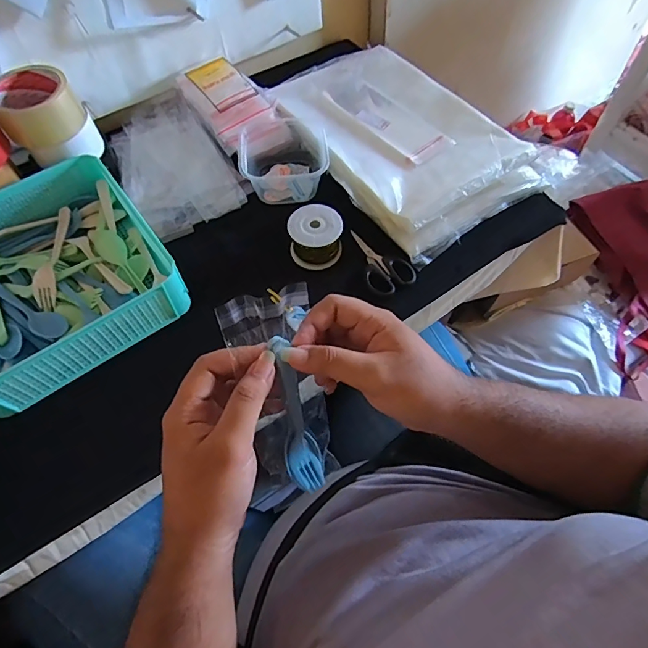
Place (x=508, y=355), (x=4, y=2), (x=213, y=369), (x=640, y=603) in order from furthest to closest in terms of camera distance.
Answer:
(x=508, y=355)
(x=4, y=2)
(x=213, y=369)
(x=640, y=603)

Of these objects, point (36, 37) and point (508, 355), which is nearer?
point (36, 37)

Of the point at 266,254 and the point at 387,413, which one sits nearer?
the point at 387,413

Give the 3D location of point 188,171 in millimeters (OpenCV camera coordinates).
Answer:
(-199, -225, 639)

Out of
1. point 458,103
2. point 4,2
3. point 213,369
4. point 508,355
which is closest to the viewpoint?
point 213,369

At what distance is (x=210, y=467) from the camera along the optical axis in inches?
10.52

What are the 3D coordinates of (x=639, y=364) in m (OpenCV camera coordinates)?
(0.775, 0.099, 1.070)

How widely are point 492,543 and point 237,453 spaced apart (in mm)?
181

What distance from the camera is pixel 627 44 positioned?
1.428 meters

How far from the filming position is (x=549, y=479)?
355mm

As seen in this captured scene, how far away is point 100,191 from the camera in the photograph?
1.892ft

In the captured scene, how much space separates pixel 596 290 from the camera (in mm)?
1071

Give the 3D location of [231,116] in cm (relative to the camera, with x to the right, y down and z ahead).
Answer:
(-13.4, -30.0, 63.0)

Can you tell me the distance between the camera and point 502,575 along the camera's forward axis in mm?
247

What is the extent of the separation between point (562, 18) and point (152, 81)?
1212 mm

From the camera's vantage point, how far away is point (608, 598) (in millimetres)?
204

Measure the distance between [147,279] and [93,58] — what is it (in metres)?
0.329

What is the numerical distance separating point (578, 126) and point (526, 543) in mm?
1475

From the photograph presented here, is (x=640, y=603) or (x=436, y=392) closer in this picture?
(x=640, y=603)

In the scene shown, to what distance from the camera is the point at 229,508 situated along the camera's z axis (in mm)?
273

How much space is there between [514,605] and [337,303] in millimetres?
201

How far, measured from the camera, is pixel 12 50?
0.550 metres

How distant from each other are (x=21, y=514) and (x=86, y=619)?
16.4cm
